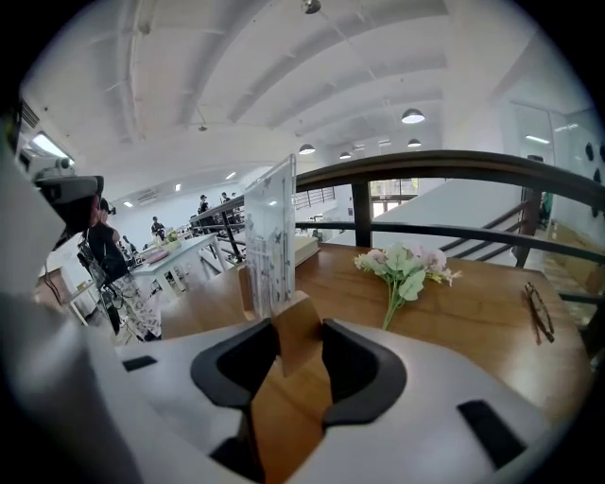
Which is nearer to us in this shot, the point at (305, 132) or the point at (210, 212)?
point at (210, 212)

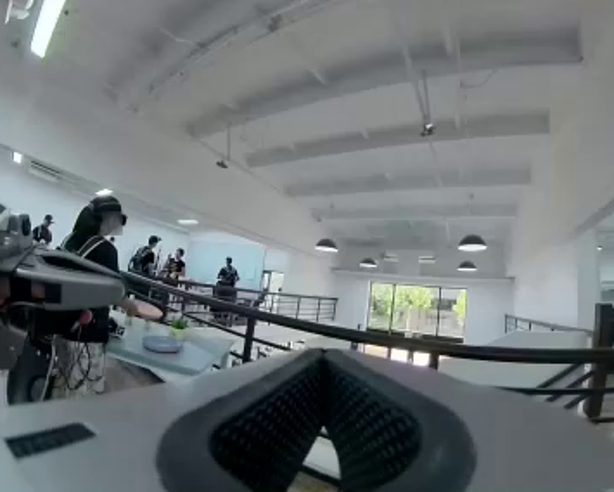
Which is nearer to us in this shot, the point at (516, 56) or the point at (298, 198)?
point at (516, 56)

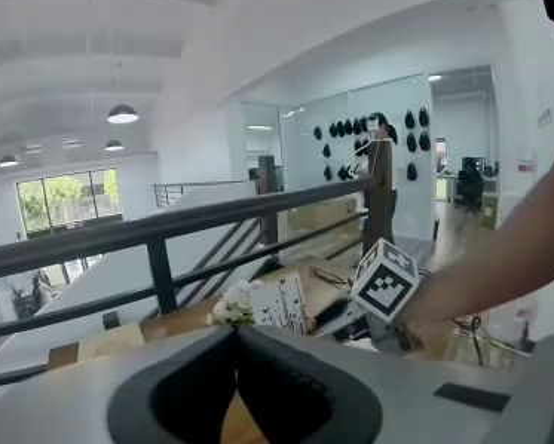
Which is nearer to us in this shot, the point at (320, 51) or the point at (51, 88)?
point at (320, 51)

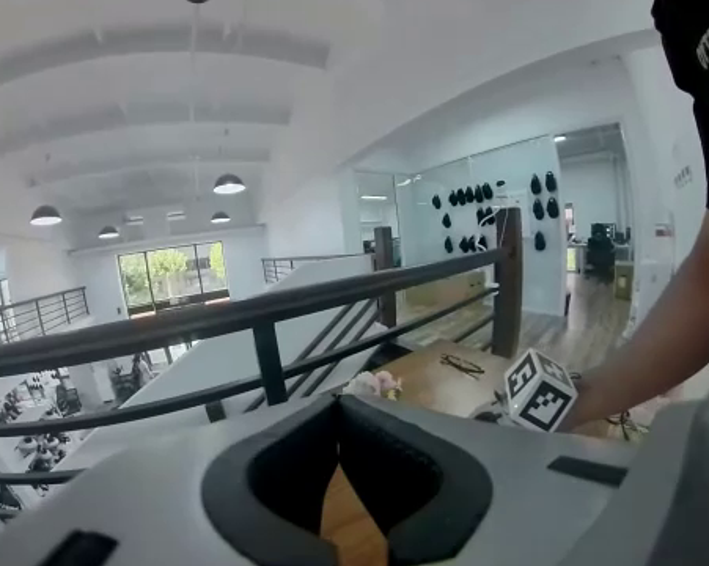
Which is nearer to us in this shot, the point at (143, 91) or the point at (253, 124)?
point at (143, 91)

